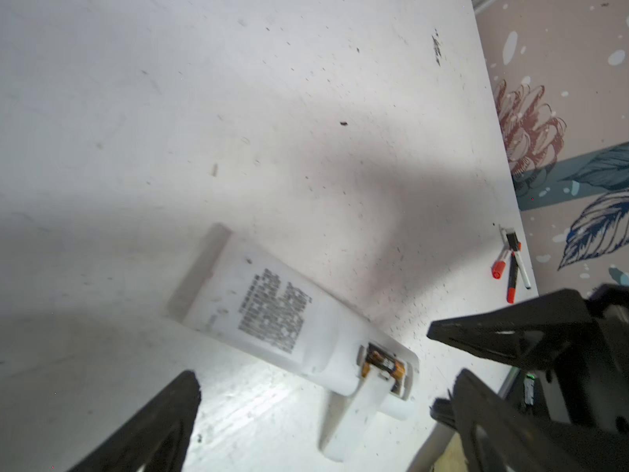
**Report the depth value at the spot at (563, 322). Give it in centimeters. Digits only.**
13.7

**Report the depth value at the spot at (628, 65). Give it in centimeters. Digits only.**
47.0

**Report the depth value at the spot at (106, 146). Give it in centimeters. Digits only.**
12.5

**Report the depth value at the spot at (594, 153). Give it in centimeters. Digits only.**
51.9

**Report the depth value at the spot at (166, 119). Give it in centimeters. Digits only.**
14.3

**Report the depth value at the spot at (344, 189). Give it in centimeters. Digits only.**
22.2

